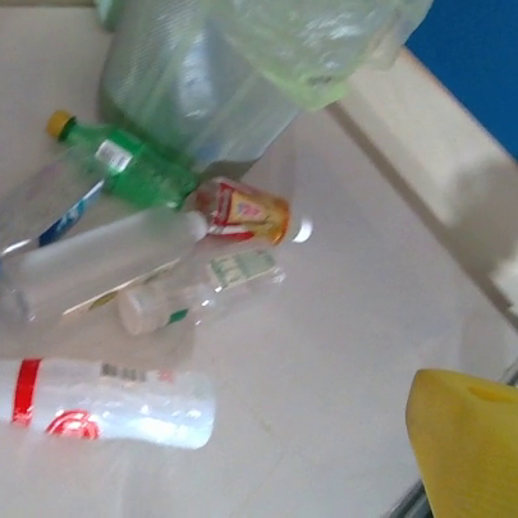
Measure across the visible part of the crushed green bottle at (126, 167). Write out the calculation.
Real span ≈ 15.8 cm
Edge pixels: (49, 118), (182, 203)
Span in the image = √((182 - 49)² + (203 - 118)²) = 158 px
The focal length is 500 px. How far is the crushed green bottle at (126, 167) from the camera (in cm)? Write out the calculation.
Distance = focal length × real span / span in the image = 500 × 15.8 / 158 = 50.0 cm
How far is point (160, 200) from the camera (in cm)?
49.2
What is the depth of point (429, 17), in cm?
73.6
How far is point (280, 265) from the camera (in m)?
0.565
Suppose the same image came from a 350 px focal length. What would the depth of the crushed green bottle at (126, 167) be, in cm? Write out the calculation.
Distance = focal length × real span / span in the image = 350 × 15.8 / 158 = 35.0 cm
